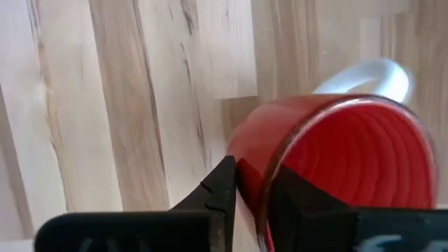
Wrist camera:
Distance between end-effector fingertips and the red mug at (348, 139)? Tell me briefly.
5.7 centimetres from the fingertips.
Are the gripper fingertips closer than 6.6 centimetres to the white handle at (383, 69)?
no
